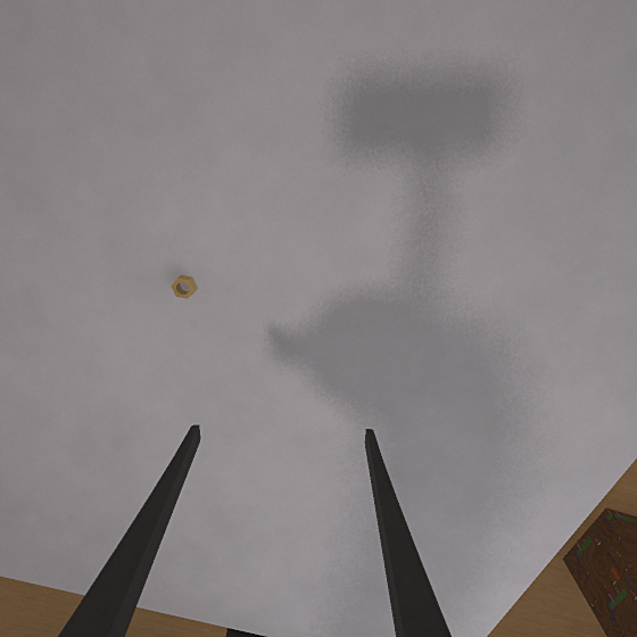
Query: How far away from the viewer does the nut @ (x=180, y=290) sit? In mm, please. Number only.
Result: 264
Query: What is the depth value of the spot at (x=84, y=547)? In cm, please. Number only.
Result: 36.5
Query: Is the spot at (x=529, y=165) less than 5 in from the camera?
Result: No
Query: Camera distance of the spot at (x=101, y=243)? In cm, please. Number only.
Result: 25.6
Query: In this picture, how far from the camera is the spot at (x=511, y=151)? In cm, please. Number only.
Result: 23.1
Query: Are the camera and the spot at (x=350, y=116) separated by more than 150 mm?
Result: Yes
